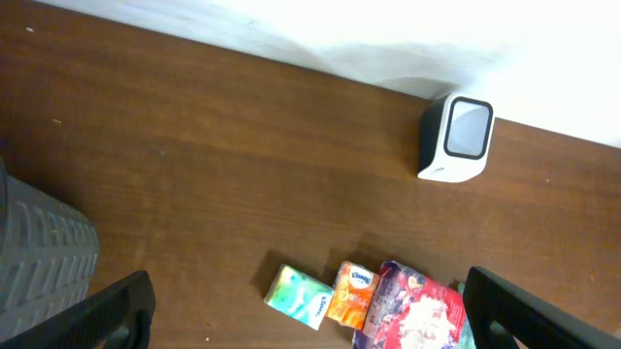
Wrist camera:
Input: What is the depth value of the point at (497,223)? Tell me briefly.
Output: 20.9 inches.
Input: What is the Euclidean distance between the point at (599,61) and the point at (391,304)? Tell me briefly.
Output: 16.3 inches
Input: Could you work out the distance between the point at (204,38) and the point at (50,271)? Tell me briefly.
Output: 13.8 inches or so.
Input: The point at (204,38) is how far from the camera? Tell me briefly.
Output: Close to 17.8 inches.
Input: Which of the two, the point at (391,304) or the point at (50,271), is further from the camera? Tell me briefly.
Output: The point at (391,304) is further.
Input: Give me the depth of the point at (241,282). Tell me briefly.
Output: It's roughly 16.0 inches from the lens.
